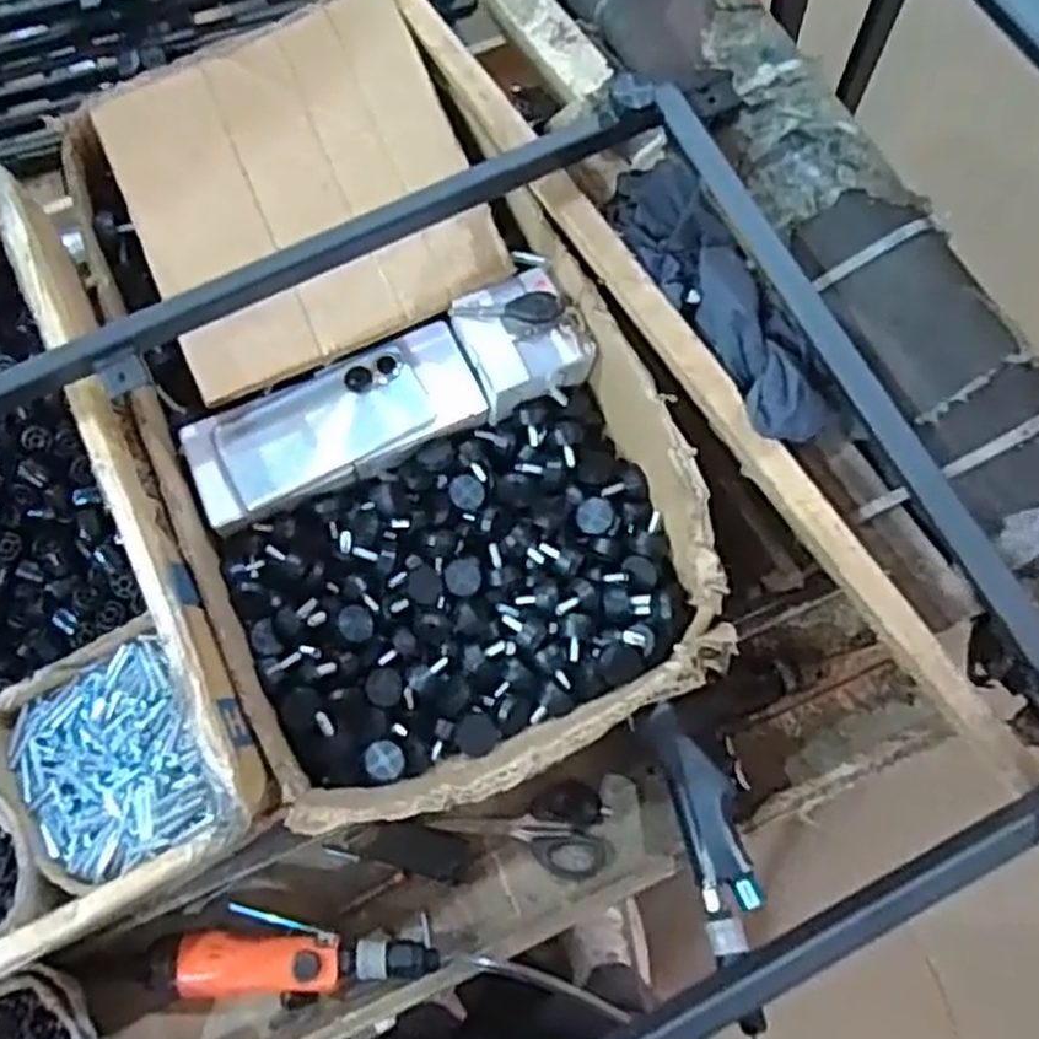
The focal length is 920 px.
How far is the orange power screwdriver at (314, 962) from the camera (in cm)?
66.8
